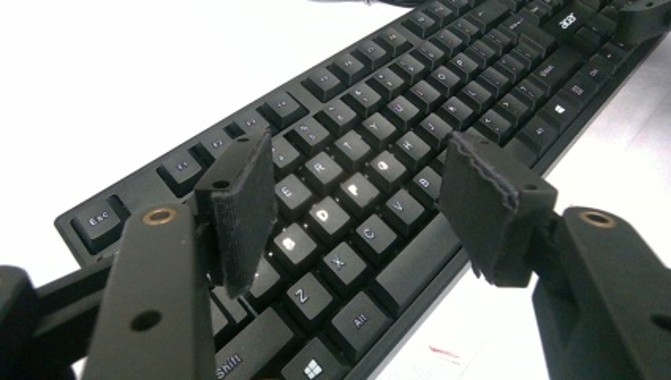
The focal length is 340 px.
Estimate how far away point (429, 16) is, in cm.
22.0
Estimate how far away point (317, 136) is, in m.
0.164
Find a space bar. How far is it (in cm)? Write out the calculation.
Location: (401, 281)
Endpoints: (402, 250), (430, 278)
Size in the image = √((430 - 402)² + (278 - 250)²) = 40 px
True size ≈ 1.6 cm
Depth = focal length × true size / size in the image = 340 × 1.6 / 40 = 13.6 cm
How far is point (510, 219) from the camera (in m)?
0.079
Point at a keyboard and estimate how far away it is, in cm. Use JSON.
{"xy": [502, 70], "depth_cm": 20.4}
